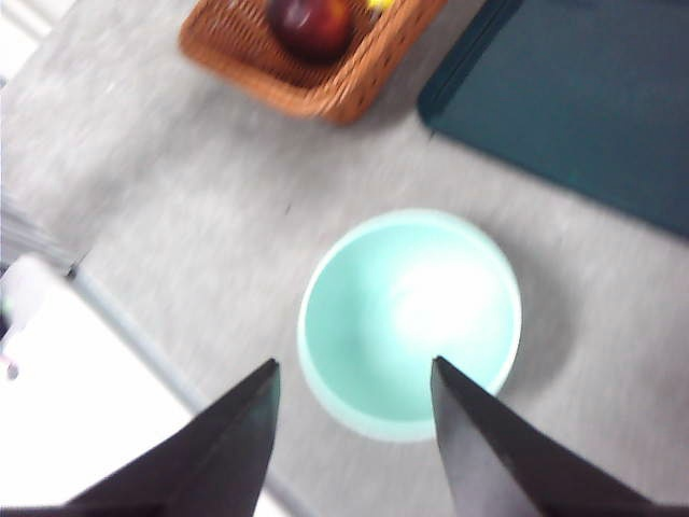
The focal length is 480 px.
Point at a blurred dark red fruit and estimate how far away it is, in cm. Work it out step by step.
Pixel: (313, 24)
Edge pixels: (272, 31), (351, 31)
Apparent size = 351 - 272 = 79 px
True size ≈ 6.0 cm
Depth = focal length · true size / apparent size = 480 · 6.0 / 79 = 36.5 cm
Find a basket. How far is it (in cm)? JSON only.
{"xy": [324, 87], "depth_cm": 32.1}
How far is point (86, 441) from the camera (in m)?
0.366
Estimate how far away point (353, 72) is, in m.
0.321
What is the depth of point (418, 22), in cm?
36.7
